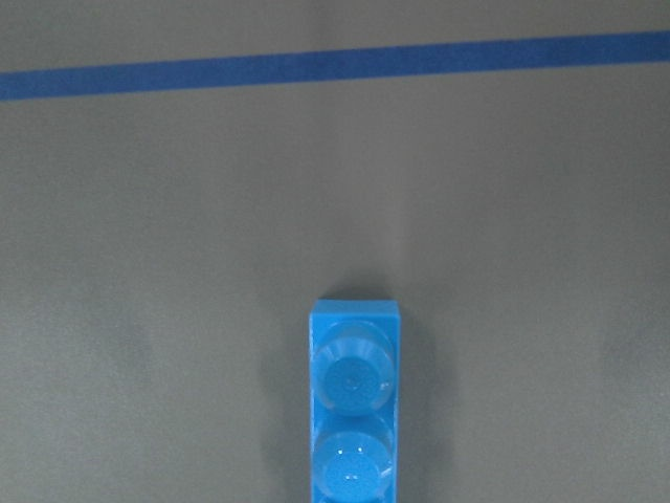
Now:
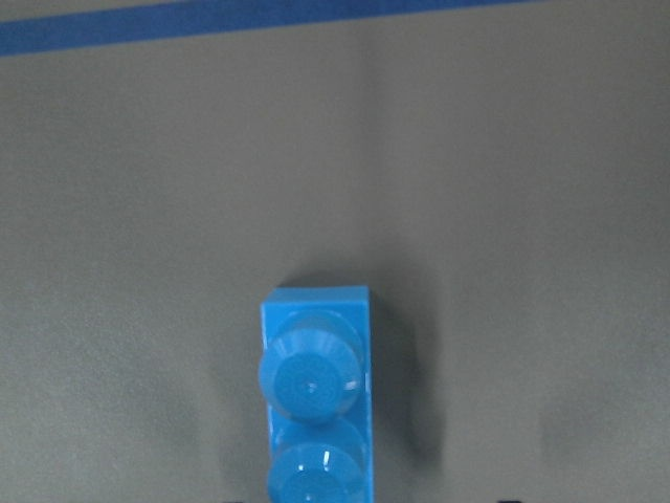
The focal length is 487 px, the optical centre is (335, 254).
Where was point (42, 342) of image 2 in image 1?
[113, 338]
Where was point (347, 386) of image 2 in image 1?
[381, 386]
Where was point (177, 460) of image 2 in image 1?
[225, 443]
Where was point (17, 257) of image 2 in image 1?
[96, 265]
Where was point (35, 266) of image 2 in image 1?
[111, 273]
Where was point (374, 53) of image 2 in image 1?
[411, 106]
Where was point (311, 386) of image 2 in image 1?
[355, 384]
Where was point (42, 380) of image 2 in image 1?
[111, 371]
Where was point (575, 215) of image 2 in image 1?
[575, 247]
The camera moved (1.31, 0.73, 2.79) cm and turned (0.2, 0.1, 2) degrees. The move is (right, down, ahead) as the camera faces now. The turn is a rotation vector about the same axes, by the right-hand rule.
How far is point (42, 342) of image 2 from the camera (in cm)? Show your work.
Match in image 1: (113, 338)
Lens distortion: small
Corrected for the turn = (113, 338) rotated by (-0.2, -0.1, -2) degrees = (115, 348)
Disparity in x = 115 - 42 = 73 px
Pixels from centre = 115 - 335 = -220 px
Depth = (focal length * move right - pixels from centre * move ahead) / disparity = (487 * 1.31 - (-220) * 2.79) / 73 = (637.97 - (-613.8)) / 73 = 1251.77 / 73 = 17.1 cm
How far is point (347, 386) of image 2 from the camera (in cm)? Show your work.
Match in image 1: (381, 386)
Lens distortion: small
Corrected for the turn = (381, 386) rotated by (-0.2, -0.1, -2) degrees = (385, 386)
Disparity in x = 385 - 347 = 38 px
Pixels from centre = 385 - 335 = 50 px
Depth = (focal length * move right - pixels from centre * move ahead) / disparity = (487 * 1.31 - 50 * 2.79) / 38 = (637.97 - 139.5) / 38 = 498.47 / 38 = 13.1 cm
